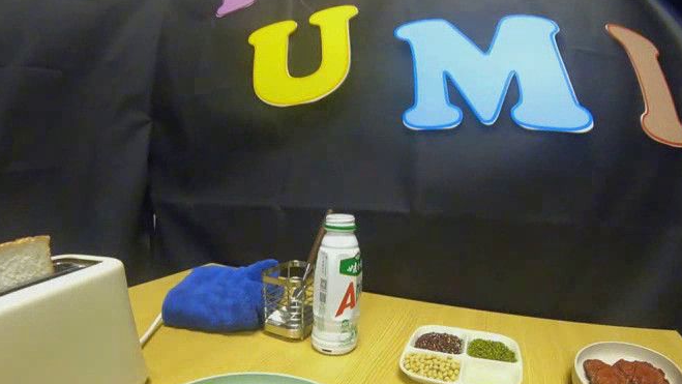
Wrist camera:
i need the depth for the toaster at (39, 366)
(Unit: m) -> That's 0.141 m.
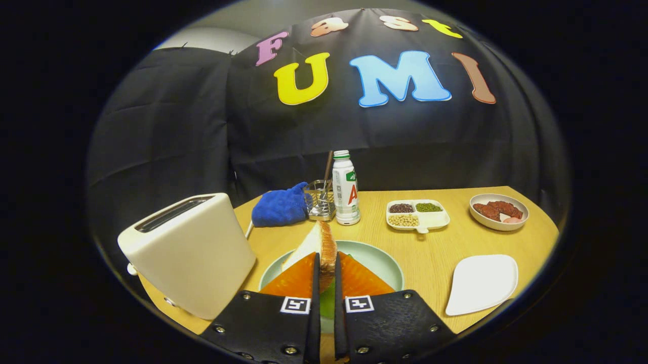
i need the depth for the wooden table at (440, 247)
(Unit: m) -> That's 0.250 m.
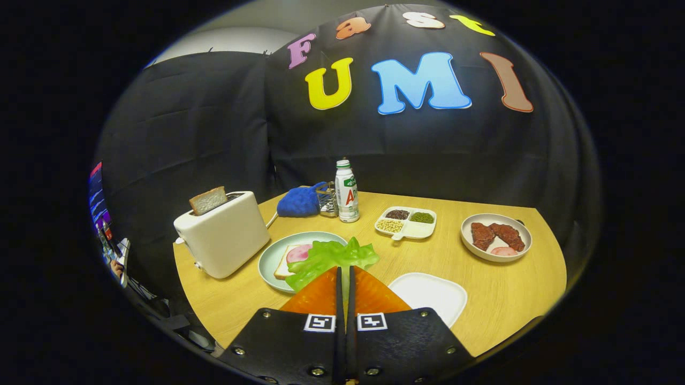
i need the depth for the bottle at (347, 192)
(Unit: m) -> That's 0.501 m.
